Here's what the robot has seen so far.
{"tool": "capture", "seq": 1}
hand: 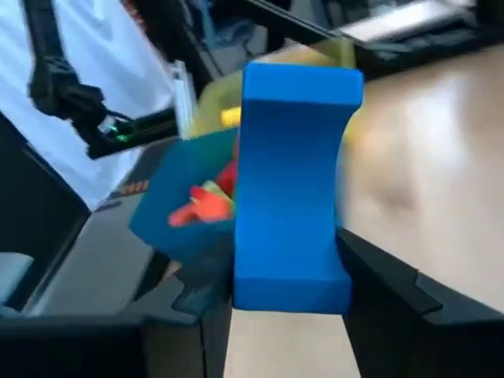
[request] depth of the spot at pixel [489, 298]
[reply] The spot at pixel [489, 298] sits about 0.2 m away.
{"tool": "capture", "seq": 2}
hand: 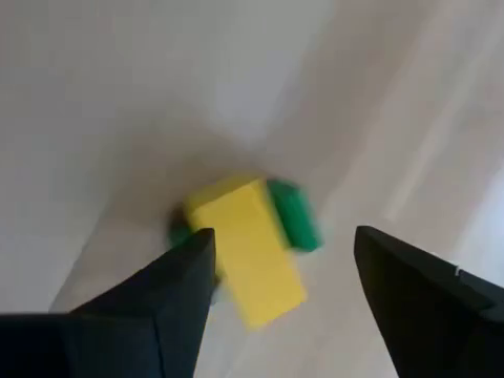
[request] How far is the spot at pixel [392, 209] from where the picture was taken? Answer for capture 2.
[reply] Close to 0.2 m.
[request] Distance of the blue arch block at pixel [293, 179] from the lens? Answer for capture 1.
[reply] It's roughly 0.1 m from the lens.
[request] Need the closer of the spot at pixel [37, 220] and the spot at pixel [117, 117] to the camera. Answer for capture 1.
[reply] That's the spot at pixel [117, 117].
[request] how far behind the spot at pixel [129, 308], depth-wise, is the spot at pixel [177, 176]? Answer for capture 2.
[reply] Around 0.1 m deeper.
